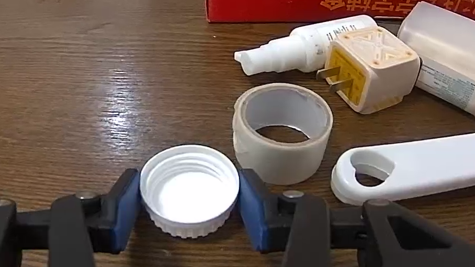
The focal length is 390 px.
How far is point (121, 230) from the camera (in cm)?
10.7
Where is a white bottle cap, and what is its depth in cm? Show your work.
Position in the image: (190, 188)
Opposite edges: (190, 144), (190, 238)
Size in pixels = 238 − 144 = 94 px
Actual size ≈ 3.8 cm
Distance = focal length × actual size ÷ size in pixels = 390 × 3.8 ÷ 94 = 15.8 cm
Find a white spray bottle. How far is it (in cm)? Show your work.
Position in the image: (287, 44)
Opposite edges: (299, 26), (317, 70)
Size in pixels = √((317 − 299)² + (70 − 26)²) = 48 px
Actual size ≈ 2.9 cm
Distance = focal length × actual size ÷ size in pixels = 390 × 2.9 ÷ 48 = 23.6 cm
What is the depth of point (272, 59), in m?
0.222
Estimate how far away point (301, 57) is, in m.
0.225
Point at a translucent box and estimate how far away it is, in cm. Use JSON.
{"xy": [460, 60], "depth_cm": 19.2}
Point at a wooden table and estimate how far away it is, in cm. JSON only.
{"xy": [35, 58], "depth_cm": 26.5}
